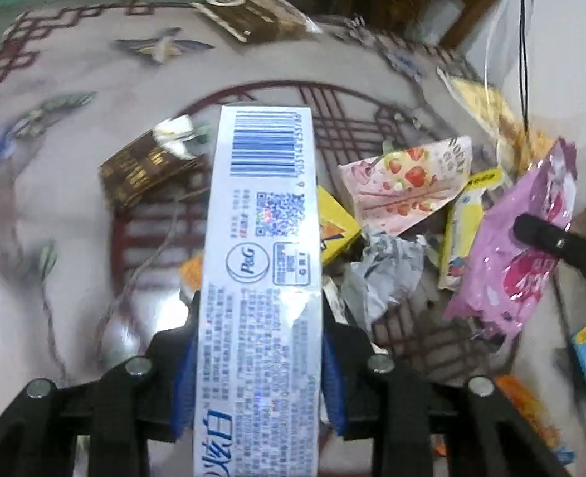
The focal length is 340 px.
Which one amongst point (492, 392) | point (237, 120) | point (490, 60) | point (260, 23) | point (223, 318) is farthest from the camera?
point (490, 60)

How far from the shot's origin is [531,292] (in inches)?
7.06

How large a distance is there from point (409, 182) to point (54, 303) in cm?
30.8

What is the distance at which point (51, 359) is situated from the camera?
0.609ft

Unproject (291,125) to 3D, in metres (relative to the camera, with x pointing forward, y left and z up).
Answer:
(0.123, 0.000, 0.042)

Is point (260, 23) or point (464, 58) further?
point (464, 58)

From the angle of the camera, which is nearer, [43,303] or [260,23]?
[43,303]

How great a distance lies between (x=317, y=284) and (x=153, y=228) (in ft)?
0.639

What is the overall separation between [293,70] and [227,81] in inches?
3.77

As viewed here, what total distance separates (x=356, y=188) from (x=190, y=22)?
0.362 meters

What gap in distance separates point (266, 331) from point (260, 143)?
0.065 meters

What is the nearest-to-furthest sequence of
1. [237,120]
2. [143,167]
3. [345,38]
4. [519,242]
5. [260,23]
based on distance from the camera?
[237,120] < [519,242] < [143,167] < [260,23] < [345,38]

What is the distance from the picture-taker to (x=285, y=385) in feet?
0.299

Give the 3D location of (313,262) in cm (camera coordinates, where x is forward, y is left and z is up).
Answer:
(10.5, -0.6, -0.7)

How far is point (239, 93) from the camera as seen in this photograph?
0.357 metres

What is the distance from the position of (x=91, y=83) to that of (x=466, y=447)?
0.424m

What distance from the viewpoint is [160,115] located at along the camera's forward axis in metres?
0.312

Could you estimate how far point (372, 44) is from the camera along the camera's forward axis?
1.687 ft

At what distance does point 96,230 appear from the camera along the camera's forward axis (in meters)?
0.240

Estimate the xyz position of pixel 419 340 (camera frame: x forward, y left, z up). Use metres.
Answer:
(0.276, -0.111, -0.089)

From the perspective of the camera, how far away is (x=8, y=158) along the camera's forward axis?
238mm

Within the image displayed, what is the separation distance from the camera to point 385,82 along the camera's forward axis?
456mm

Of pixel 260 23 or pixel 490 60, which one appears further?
pixel 490 60
